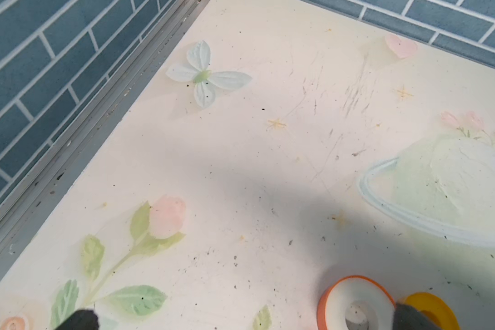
Along the approach direction, how far must the gripper still advance to reach the orange tape roll at (356, 305)? Answer: About 13.9 centimetres.
left or right of the jaws: the orange tape roll at (356, 305) Answer: Right.
